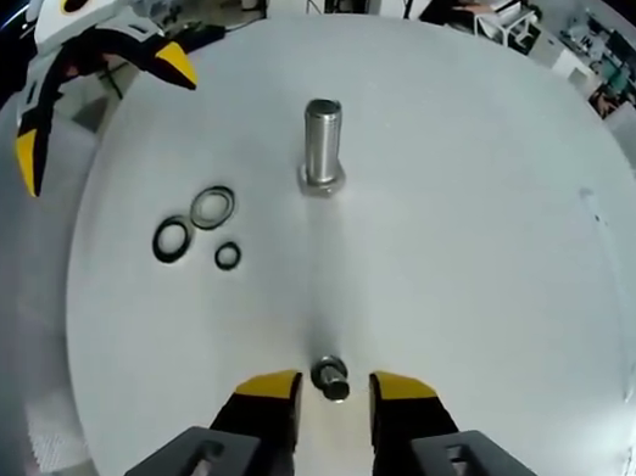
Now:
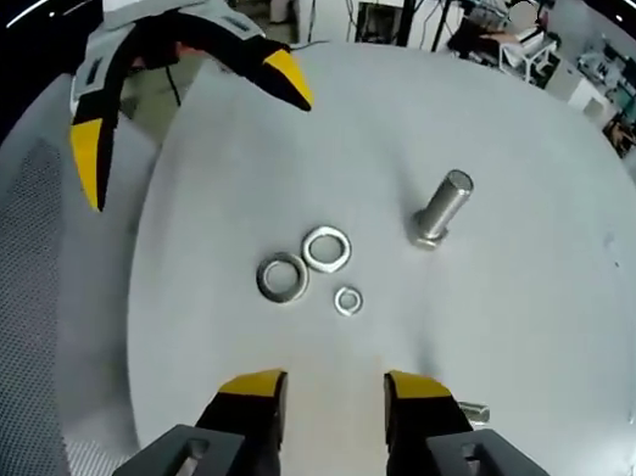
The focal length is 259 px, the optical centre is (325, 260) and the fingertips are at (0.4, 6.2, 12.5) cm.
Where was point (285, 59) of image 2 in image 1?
[175, 49]
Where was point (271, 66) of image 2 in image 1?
[160, 58]
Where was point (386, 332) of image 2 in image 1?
[266, 288]
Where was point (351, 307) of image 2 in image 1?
[229, 262]
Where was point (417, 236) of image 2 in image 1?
[306, 183]
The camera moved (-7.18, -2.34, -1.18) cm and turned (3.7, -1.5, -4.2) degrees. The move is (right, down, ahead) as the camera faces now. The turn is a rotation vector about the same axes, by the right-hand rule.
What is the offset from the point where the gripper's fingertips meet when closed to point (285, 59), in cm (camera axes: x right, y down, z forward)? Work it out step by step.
Same point in image 1: (175, 49)
Lens distortion: too large to triangulate
Depth ≈ 13.4 cm
Right of the camera ≈ -2.7 cm
Down from the camera ≈ -13.7 cm
Offset = (right, down, depth) − fingertips = (-2.7, -13.7, 13.4) − (0.4, 6.2, 12.5) = (-3.1, -19.9, 0.9) cm
Would the fingertips close on that exact spot? no
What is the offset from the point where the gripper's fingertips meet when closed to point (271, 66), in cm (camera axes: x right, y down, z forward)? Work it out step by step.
Same point in image 1: (160, 58)
Lens distortion: too large to triangulate
Depth ≈ 13.1 cm
Right of the camera ≈ -3.6 cm
Down from the camera ≈ -12.7 cm
Offset = (right, down, depth) − fingertips = (-3.6, -12.7, 13.1) − (0.4, 6.2, 12.5) = (-4.0, -18.9, 0.6) cm
Would the fingertips close on that exact spot? no
